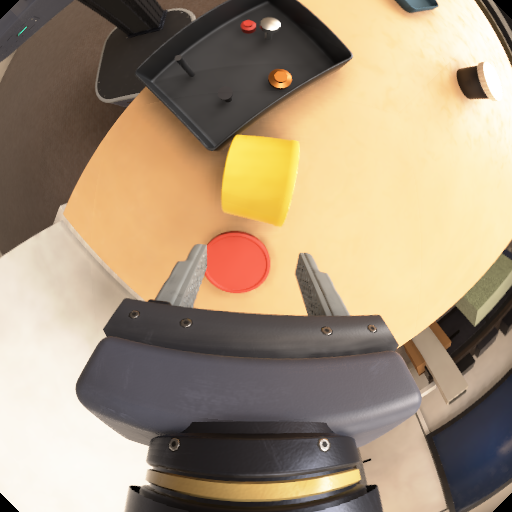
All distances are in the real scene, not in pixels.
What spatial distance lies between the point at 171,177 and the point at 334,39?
29.1 cm

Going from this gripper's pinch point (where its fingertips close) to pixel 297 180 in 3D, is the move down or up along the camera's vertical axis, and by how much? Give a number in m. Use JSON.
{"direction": "up", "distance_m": 0.107}

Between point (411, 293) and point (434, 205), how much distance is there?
0.199 meters

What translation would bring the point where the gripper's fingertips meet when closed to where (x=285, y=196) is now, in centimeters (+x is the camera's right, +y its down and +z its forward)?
(3.0, -5.7, 2.3)

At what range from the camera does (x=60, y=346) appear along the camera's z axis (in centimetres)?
62.5

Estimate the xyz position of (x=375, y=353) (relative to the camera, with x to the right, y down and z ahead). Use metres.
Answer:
(0.043, 0.035, 0.061)

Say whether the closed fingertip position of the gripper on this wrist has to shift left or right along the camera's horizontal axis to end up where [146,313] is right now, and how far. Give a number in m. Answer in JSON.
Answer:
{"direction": "left", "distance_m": 0.038}

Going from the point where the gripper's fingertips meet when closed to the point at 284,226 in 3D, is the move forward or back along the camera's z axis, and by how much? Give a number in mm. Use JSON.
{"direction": "forward", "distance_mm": 141}

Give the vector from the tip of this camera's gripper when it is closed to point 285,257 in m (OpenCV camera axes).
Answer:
(0.049, 0.000, 0.164)

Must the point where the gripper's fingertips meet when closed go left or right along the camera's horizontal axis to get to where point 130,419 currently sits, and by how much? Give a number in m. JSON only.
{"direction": "left", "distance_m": 0.029}

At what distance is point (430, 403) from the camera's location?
136.9 cm

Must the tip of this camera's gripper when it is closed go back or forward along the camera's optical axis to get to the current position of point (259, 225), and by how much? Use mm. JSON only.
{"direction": "forward", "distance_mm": 140}

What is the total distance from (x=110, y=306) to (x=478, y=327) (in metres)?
3.123

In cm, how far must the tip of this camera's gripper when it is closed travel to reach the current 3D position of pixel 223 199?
7.6

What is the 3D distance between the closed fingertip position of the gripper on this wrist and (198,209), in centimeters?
16.6

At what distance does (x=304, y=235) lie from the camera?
0.311m

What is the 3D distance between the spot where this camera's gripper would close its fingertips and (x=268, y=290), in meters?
0.202

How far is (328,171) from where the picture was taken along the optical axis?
26.7 centimetres

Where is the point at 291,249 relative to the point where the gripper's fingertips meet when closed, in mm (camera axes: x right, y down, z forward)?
(58, -13, 158)

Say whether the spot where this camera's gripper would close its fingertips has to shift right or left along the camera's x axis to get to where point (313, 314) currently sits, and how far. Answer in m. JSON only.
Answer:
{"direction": "right", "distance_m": 0.036}
